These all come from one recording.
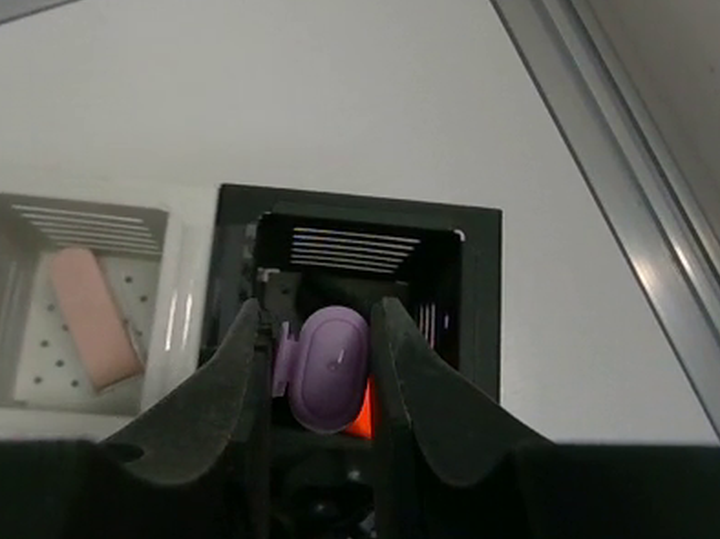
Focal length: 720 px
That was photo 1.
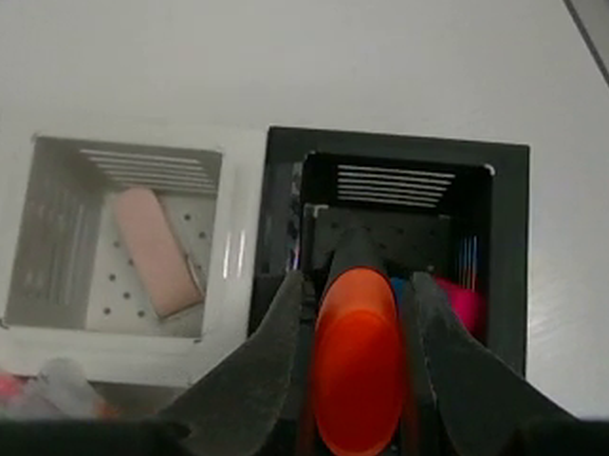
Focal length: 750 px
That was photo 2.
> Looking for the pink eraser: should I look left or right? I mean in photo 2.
left
